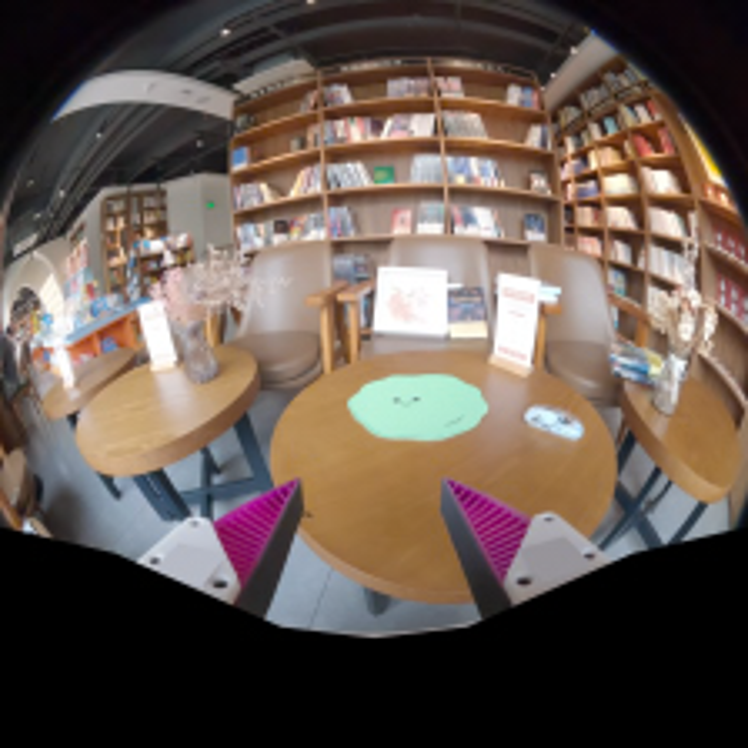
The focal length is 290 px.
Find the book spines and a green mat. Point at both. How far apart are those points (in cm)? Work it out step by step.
Book spines: pixel (395, 128), depth ≈ 153.2 cm
Green mat: pixel (419, 405), depth ≈ 52.3 cm
Difference in the image plane ≈ 181.4 cm
Depth difference = 153.2 - 52.3 = 100.9 cm
Straight-line distance = √(difference in the image plane² + depth difference²) = √(181.4² + 100.9²) = 207.6 cm
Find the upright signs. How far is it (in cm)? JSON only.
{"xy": [415, 302], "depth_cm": 117.4}
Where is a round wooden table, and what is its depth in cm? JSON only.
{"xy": [335, 495], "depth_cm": 34.5}
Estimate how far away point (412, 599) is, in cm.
23.3
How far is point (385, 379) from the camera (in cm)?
62.5
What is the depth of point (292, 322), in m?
1.329
